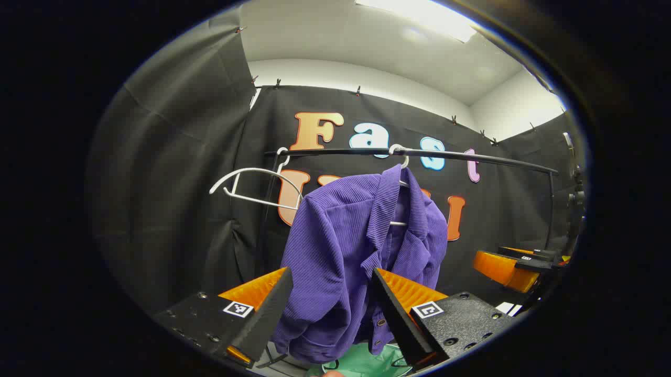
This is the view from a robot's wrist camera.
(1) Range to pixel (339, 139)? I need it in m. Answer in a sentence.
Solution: In this image, the depth of pixel (339, 139) is roughly 0.859 metres.
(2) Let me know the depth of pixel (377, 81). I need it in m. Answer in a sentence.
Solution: The scene depth at pixel (377, 81) is 1.201 metres.
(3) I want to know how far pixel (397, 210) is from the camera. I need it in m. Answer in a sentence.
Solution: Along the camera's viewing axis, pixel (397, 210) is 0.340 metres out.
